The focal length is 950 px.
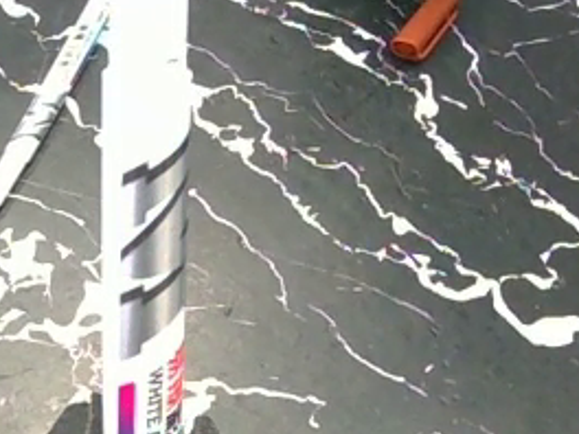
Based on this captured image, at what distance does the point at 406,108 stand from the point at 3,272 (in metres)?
0.177

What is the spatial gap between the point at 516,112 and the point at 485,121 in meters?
0.015

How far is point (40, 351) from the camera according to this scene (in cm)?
32.5

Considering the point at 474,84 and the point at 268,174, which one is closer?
the point at 268,174

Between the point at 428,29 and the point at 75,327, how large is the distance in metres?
0.191

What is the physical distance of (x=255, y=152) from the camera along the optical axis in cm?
37.9

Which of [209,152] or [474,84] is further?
[474,84]

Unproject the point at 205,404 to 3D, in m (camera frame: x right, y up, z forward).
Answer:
(-0.030, -0.066, 0.331)

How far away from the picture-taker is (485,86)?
1.368 feet

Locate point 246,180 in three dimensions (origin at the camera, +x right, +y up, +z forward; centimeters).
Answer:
(-1.8, 1.4, 37.3)

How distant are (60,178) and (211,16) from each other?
9.8 cm

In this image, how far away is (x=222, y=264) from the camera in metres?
0.356

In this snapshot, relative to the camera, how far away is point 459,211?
388mm

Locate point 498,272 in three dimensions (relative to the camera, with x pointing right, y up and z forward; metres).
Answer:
(0.079, -0.022, 0.381)

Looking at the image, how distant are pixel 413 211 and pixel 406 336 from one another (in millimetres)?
52

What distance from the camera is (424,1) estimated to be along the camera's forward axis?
429 mm

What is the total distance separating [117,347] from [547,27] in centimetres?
36.5

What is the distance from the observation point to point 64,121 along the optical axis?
0.366m

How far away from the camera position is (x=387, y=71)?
16.11 inches

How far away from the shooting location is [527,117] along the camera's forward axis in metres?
0.415
